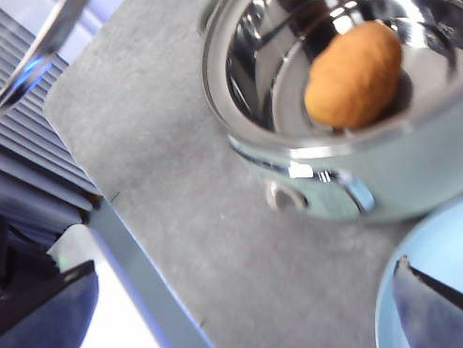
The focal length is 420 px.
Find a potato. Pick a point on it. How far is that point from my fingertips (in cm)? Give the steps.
Where the fingertips would meet: pixel (247, 271), depth ≈ 13.4 cm
Potato: pixel (355, 73), depth ≈ 30.9 cm
Forward = object depth − fingertip depth = 30.9 − 13.4 = 17.5 cm
Right of the fingertips ≈ 7.9 cm
Down from the fingertips ≈ -11.1 cm
Straight-line distance = √(forward² + right² + down²) = √(17.5² + 7.9² + (-11.1)²) = 22.2 cm
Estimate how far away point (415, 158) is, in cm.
26.0
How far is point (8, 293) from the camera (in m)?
0.467
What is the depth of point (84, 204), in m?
1.667
